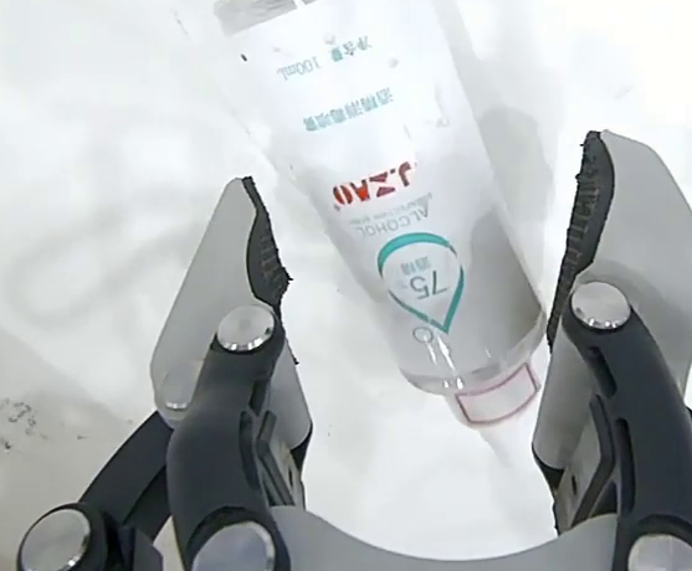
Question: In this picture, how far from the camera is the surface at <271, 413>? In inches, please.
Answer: It's about 3.6 inches away.

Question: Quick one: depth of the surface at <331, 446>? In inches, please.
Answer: Looks like 8.0 inches.

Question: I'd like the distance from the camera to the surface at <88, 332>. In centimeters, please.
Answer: Approximately 18.9 centimeters.

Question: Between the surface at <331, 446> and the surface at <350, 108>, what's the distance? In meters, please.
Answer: ~0.129 meters

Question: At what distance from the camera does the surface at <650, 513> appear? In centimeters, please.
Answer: It's roughly 6.4 centimeters from the lens.

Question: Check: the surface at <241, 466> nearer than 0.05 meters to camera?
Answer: No.

